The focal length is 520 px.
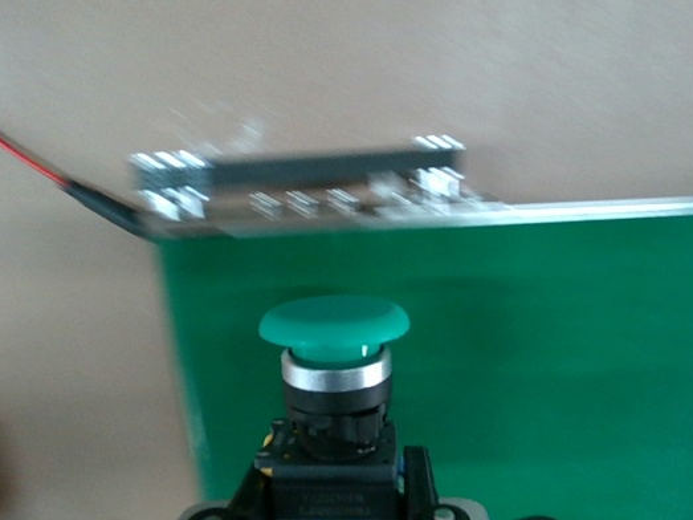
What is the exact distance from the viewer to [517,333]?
0.189 metres

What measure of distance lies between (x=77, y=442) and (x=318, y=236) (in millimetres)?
213

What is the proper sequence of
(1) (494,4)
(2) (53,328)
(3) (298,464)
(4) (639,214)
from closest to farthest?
(3) (298,464)
(4) (639,214)
(1) (494,4)
(2) (53,328)

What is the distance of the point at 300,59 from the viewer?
239 millimetres

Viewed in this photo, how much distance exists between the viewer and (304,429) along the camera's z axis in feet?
0.452

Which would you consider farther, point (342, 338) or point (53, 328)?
point (53, 328)

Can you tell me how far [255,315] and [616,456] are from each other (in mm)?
155

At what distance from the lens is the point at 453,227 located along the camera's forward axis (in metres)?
0.181

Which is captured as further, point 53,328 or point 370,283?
point 53,328

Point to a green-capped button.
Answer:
(334, 356)

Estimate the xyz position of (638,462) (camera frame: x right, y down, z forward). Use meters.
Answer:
(0.118, 0.082, 0.198)

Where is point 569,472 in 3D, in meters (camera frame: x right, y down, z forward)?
(0.091, 0.087, 0.200)

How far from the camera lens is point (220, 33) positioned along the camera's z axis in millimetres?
239

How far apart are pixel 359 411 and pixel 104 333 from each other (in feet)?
0.639

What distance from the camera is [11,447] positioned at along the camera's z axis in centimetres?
30.0

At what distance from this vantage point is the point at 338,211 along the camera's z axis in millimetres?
193

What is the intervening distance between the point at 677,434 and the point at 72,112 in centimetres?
30.2

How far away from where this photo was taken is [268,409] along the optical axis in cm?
20.7
